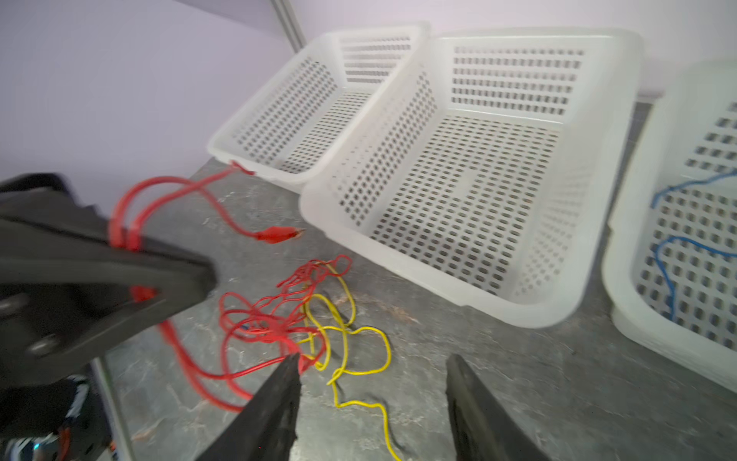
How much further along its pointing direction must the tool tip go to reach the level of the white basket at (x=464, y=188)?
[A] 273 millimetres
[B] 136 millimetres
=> A
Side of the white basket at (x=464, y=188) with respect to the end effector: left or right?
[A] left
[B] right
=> B
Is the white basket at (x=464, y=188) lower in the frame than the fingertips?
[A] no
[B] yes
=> A
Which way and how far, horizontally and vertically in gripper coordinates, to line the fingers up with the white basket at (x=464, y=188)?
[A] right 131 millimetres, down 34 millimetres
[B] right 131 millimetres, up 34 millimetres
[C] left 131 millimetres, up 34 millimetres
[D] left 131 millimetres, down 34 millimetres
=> A
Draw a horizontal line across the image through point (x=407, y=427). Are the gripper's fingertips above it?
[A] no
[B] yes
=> B
